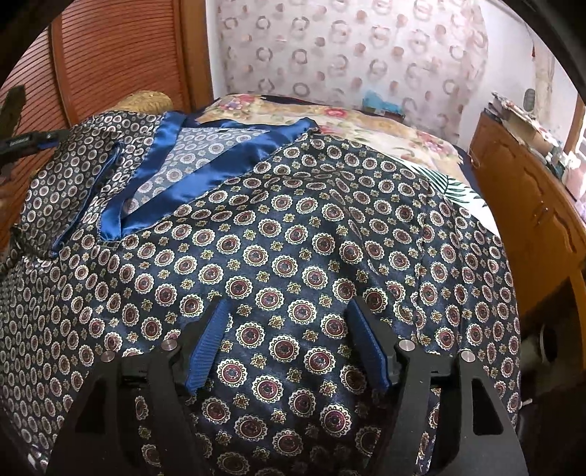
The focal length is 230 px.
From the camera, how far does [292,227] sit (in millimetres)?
153

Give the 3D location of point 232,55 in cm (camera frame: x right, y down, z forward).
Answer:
(-49.9, -173.4, 150.9)

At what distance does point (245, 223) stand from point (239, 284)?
4.7cm

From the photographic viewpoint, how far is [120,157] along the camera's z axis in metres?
0.23

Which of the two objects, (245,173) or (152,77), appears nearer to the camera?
(245,173)

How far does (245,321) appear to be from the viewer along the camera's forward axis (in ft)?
0.38

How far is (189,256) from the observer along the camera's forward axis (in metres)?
0.14

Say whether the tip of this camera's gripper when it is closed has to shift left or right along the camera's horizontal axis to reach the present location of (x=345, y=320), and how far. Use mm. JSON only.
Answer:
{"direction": "right", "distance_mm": 32}

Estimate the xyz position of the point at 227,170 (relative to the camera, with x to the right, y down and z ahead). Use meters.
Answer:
(-0.057, -0.070, 0.206)

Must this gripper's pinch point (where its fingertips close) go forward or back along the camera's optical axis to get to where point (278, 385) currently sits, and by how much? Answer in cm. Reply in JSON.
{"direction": "back", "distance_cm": 3.4}

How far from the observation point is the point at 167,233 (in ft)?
0.51

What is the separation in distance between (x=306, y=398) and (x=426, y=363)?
0.197ft

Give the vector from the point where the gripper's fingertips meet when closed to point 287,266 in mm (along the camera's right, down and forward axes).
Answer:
(-1, -22, 8)

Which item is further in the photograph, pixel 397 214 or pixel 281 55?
pixel 281 55

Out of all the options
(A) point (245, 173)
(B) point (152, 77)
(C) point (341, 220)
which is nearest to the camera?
(C) point (341, 220)

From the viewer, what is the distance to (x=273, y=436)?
78mm

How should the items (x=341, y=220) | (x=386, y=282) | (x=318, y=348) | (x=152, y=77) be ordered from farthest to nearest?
(x=152, y=77) → (x=341, y=220) → (x=386, y=282) → (x=318, y=348)

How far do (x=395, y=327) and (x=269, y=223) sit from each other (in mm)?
106

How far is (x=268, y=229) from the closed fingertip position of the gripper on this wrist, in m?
0.05

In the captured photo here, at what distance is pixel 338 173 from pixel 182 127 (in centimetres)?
24.6

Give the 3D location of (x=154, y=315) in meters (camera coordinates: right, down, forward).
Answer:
(-0.080, 0.044, 0.115)

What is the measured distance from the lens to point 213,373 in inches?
3.83

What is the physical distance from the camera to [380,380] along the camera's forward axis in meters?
0.06

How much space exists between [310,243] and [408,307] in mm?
75

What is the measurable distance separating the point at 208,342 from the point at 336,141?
8.60 inches

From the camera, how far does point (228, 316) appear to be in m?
0.12
